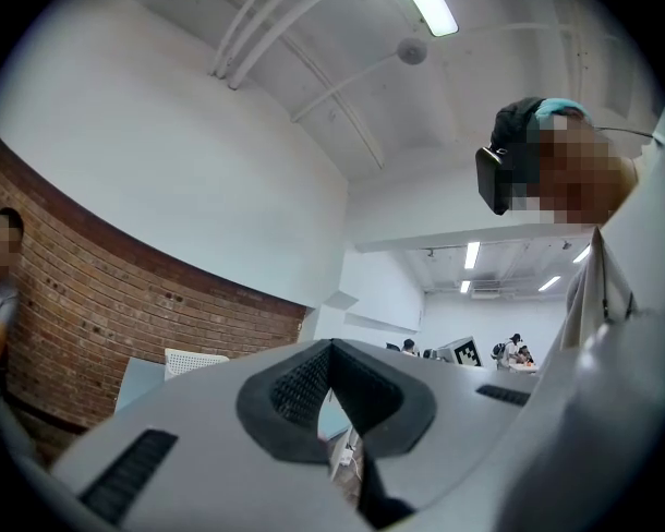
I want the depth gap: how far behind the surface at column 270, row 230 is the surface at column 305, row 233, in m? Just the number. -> 0.28
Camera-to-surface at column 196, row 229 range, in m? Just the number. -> 0.79
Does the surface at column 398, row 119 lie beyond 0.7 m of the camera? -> Yep.
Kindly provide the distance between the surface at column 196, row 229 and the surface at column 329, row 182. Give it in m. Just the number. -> 1.46
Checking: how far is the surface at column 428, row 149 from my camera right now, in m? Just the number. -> 1.57
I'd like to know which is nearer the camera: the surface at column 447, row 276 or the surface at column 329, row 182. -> surface at column 329, row 182
